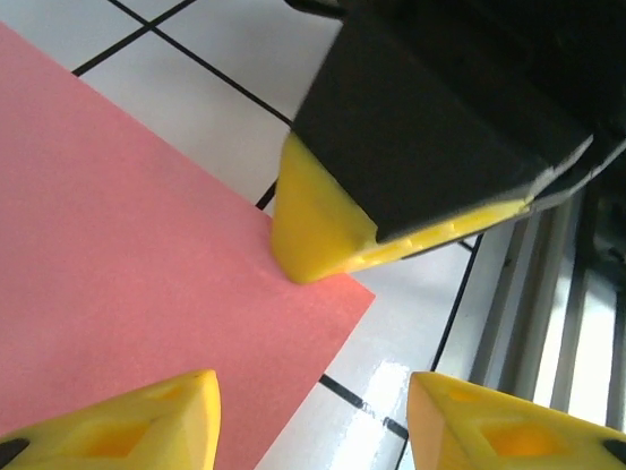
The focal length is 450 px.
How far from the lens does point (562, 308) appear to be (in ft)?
0.76

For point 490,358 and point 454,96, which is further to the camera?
point 490,358

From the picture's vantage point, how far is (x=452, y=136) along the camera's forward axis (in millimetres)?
91

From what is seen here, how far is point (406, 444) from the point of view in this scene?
169mm

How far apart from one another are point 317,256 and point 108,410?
6.0 centimetres

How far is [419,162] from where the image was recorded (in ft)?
0.31

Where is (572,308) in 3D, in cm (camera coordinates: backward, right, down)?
(-23.6, 13.6, 3.9)

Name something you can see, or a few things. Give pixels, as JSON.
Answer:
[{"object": "sheet", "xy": [82, 241]}]

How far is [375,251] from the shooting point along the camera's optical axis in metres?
0.11

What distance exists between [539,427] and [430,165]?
0.167 ft

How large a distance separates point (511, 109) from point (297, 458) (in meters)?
0.13

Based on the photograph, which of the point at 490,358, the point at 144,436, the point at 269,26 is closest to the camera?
the point at 144,436

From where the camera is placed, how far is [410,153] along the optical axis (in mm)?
94

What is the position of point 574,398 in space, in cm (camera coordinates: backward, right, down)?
(-20.9, 12.2, 7.6)

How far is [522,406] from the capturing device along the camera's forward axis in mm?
75

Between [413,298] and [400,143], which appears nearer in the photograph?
[400,143]

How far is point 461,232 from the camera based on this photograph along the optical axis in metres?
0.12

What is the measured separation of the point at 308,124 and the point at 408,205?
0.099 feet
